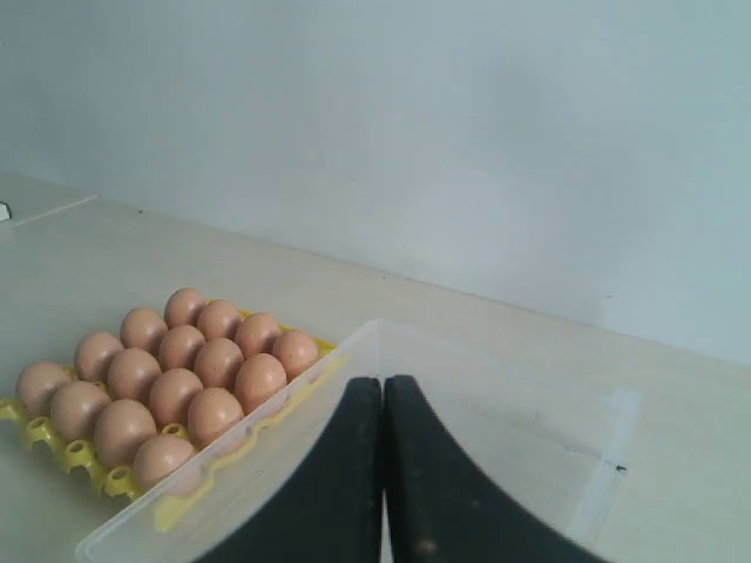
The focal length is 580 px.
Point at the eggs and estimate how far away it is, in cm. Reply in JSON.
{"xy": [177, 375], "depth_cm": 45.9}
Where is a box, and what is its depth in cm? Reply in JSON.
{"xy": [587, 470], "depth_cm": 47.0}
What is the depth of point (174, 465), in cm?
40.2
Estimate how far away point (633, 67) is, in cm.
52.8
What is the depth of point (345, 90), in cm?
68.9
